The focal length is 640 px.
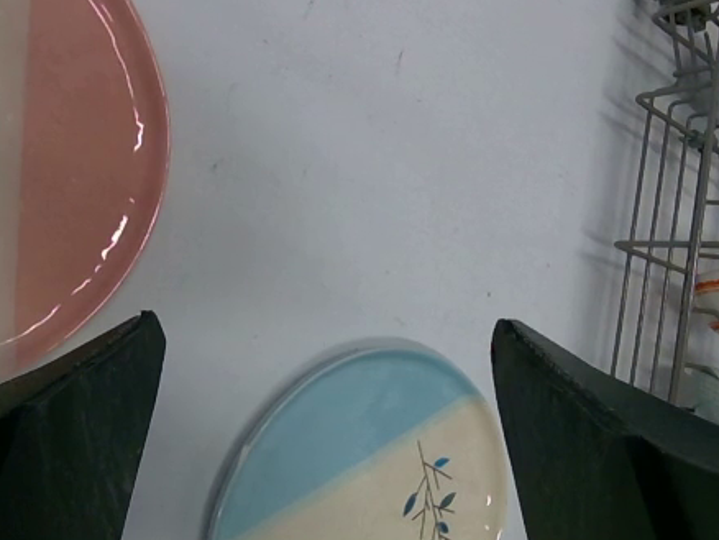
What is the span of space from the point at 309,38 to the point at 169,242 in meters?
0.131

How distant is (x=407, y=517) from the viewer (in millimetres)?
394

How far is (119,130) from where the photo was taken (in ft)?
0.901

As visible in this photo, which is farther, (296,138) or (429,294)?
(429,294)

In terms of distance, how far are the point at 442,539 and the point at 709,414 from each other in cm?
24.7

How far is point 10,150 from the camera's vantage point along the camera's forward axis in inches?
9.85

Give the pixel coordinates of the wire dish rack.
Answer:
(682,250)

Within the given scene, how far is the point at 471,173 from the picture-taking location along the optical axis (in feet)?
1.350

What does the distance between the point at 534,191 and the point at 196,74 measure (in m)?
0.252

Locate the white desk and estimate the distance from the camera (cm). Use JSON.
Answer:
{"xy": [452, 102], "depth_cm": 39.9}

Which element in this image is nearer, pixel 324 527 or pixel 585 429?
pixel 585 429

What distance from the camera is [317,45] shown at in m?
0.339

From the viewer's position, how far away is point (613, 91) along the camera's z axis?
0.499m

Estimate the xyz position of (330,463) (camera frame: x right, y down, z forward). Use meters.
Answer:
(-0.016, 0.106, 0.356)

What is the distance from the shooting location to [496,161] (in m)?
0.425

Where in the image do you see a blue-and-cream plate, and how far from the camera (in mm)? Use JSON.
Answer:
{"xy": [353, 512], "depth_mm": 368}

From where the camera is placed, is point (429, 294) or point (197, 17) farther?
point (429, 294)

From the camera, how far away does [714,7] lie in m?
0.539

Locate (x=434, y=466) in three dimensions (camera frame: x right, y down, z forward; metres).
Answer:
(0.047, 0.123, 0.405)

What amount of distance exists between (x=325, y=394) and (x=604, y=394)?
0.861 ft
